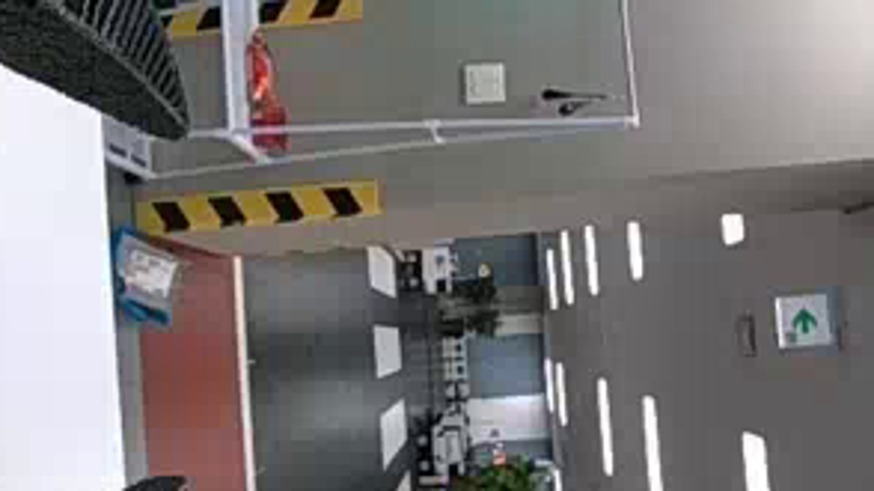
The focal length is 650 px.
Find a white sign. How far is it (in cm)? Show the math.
Pixel: (807, 328)
Opposite edges: (776, 323), (832, 319)
Span in the image = sqrt((832 - 776)^2 + (323 - 319)^2) = 56 px
True span: about 24.5 cm
Distance from the camera = focal length * true span / span in the image = 650 * 24.5 / 56 = 284.4 cm
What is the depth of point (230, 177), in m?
2.052
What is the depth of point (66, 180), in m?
0.452
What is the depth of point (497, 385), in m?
11.327
